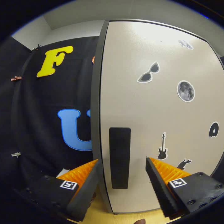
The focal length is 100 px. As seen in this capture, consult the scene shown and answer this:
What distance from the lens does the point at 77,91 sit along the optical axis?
0.614 m

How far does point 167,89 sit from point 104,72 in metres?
0.115

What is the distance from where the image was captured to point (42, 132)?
0.585 m

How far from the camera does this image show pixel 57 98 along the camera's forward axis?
0.606 meters

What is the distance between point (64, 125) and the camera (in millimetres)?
589

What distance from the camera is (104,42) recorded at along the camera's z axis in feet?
0.540

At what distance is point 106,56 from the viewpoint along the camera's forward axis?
0.164m

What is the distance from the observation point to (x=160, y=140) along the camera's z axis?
0.512 ft

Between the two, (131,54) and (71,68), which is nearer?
(131,54)

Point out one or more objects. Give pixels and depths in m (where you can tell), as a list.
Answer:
- cabinet door (164, 118): 0.156 m
- wooden tabletop (108, 214)

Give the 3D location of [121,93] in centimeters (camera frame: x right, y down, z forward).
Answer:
(1.4, -3.5, 16.2)

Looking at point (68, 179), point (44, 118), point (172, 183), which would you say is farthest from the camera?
point (44, 118)

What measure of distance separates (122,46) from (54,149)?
0.743 m

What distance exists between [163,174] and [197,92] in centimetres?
18.7

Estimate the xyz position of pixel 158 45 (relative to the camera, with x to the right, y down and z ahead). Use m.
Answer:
(0.092, -0.167, 0.156)

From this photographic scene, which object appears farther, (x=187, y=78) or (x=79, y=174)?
(x=187, y=78)

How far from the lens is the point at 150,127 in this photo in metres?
0.158

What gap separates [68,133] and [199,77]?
678mm
